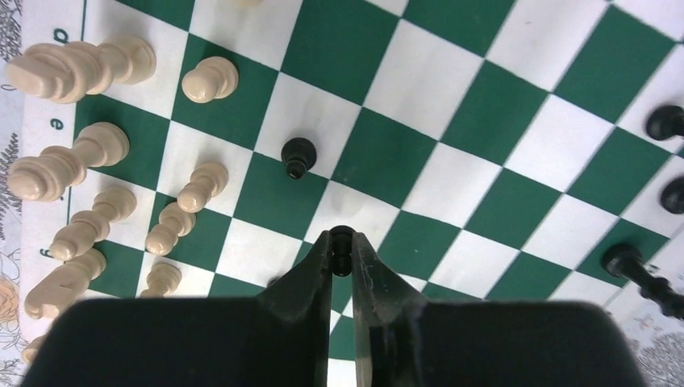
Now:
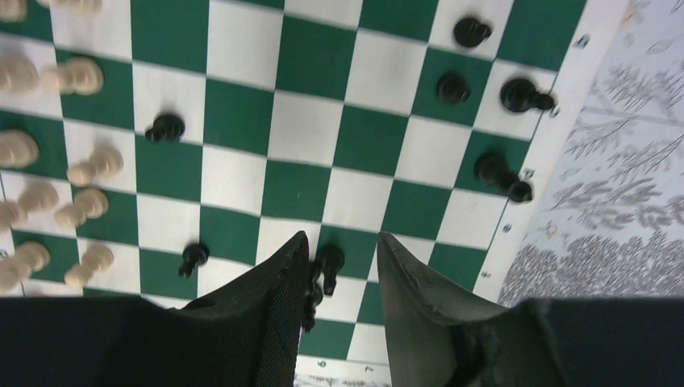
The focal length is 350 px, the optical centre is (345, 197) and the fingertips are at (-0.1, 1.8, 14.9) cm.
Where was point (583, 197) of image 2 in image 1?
out of view
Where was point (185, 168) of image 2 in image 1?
[298, 201]
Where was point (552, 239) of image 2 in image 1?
[644, 330]
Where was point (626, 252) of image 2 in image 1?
out of view
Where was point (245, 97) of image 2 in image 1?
[398, 140]
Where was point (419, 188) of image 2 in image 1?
[541, 264]
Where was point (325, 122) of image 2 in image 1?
[474, 183]
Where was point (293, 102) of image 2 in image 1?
[448, 156]
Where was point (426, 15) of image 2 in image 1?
[625, 95]
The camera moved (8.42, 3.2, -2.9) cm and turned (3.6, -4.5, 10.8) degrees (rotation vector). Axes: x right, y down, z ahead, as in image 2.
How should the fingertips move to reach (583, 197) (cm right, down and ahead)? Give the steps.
Match in image 1: out of view, so can't triangulate
Depth by eye ≈ 21.7 cm
Right of the camera ≈ 15.0 cm
Down from the camera ≈ 0.0 cm
Offset = (right, down, depth) - fingertips = (15.0, 0.0, 21.7) - (-0.1, 1.8, 14.9) = (15.1, -1.8, 6.8) cm
Between the fingers? no
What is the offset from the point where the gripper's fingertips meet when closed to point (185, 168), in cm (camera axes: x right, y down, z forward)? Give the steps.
Match in image 1: (298, 201)
Lens distortion: small
Without the rotation = (298, 201) rotated by (-3.6, 4.5, -10.8) degrees = (329, 229)
Parallax in x = 329 - 185 = 144 px
Pixels from centre = 329 - 345 = -16 px
Depth = (focal length · move right - pixels from centre · move ahead) / parallax = (350 · 8.42 - (-16) · (-2.9)) / 144 = (2947 - 46.4) / 144 = 2900.6 / 144 = 20.1 cm
Right of the camera = (x - centre x) · depth / focal length = (185 - 345) · 20.1 / 350 = -9.2 cm
Down from the camera = (y - centre y) · depth / focal length = (168 - 197) · 20.1 / 350 = -1.7 cm
Offset = (right, down, depth) - fingertips = (-9.2, -1.7, 20.1) - (-0.1, 1.8, 14.9) = (-9.1, -3.5, 5.2) cm
Between the fingers? no
